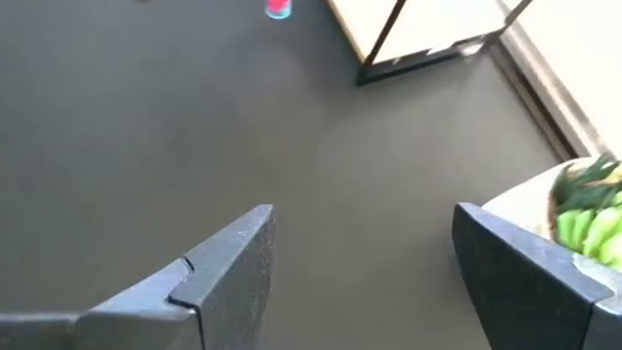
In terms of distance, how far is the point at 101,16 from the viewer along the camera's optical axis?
44.0cm

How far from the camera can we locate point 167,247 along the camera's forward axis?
368 mm

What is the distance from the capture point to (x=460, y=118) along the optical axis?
47.4cm

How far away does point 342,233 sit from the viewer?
1.310 ft

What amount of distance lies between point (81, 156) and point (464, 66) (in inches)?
17.43

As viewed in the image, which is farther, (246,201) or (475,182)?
(475,182)

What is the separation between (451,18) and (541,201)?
0.264 metres

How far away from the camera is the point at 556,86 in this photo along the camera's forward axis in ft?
1.688

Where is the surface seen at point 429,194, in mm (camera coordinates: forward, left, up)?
(430, -128, -21)

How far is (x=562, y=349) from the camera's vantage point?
0.216ft

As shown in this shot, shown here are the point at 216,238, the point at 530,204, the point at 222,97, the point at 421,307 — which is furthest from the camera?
the point at 222,97

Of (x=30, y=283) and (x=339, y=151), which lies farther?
(x=339, y=151)

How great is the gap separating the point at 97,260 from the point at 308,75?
277mm

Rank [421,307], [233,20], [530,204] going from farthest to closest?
[233,20] → [421,307] → [530,204]

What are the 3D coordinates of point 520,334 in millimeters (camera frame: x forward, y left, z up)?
(78, -41, -31)

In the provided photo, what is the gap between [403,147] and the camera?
0.446 metres

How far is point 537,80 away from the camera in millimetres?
494

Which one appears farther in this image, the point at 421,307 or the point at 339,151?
the point at 339,151

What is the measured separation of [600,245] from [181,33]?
441 millimetres

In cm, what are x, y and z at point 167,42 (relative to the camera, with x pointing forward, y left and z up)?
(44.3, 15.4, 14.3)

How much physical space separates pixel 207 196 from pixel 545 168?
1.272ft

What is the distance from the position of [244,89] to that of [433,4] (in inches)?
9.79

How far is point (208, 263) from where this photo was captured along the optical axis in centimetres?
7.3
